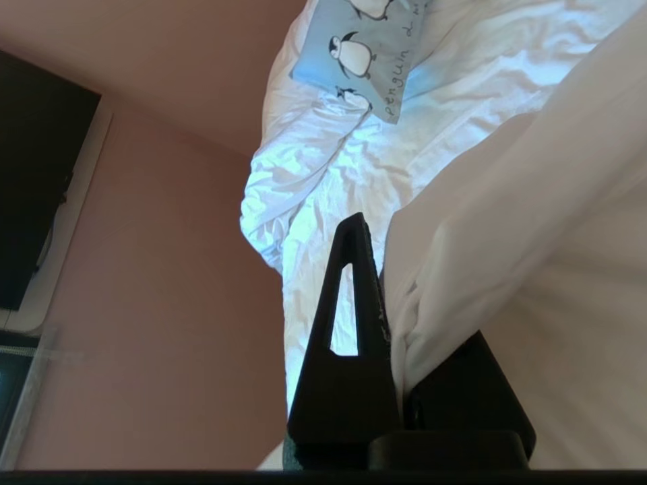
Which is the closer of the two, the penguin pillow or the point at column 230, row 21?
The penguin pillow

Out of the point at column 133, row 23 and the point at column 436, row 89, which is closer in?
The point at column 436, row 89

